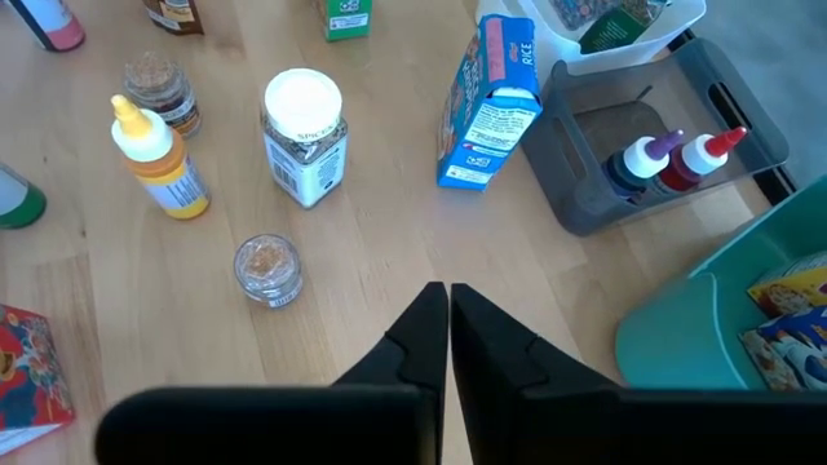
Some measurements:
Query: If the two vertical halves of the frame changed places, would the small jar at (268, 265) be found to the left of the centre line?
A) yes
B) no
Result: B) no
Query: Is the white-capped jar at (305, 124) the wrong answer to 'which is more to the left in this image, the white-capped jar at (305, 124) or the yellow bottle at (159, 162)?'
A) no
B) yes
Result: B) yes
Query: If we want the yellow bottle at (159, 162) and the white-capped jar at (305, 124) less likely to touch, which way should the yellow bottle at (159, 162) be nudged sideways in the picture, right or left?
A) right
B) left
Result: B) left
